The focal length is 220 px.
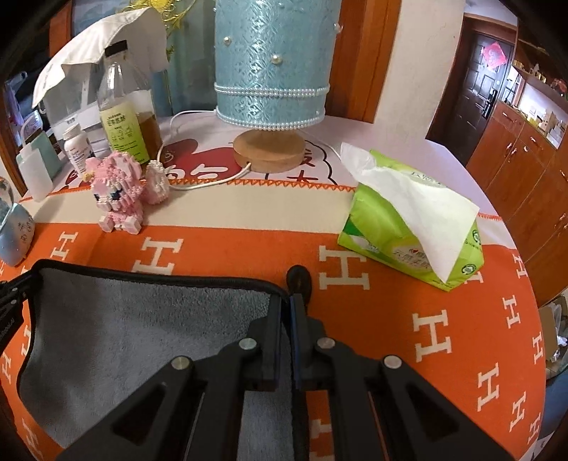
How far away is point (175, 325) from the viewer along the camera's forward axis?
5.39 inches

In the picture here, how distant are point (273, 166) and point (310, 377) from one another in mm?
239

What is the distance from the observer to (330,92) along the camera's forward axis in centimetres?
37.0

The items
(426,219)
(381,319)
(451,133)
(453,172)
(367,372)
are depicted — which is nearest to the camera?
(367,372)

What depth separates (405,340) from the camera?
0.148m

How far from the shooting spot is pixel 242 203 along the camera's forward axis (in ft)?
0.737

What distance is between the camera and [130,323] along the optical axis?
0.134 meters

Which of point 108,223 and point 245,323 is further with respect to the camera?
point 108,223

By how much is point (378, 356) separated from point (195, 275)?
0.538 feet

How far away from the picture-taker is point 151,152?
0.230 meters

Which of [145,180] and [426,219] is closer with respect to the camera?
[426,219]

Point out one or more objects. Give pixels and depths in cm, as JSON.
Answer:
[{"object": "blue lamp", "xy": [269, 64], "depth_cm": 14.4}, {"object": "green tissue pack", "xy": [411, 227], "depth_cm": 12.5}]

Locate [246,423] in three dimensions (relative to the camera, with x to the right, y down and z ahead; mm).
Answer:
(-24, 110, 98)

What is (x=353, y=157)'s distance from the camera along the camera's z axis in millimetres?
146

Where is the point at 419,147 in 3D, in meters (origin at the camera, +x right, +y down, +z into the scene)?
(0.291, -0.210, 0.371)

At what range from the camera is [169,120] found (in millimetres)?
376

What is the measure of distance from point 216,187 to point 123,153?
0.117 meters

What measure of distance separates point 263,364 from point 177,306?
0.105 meters
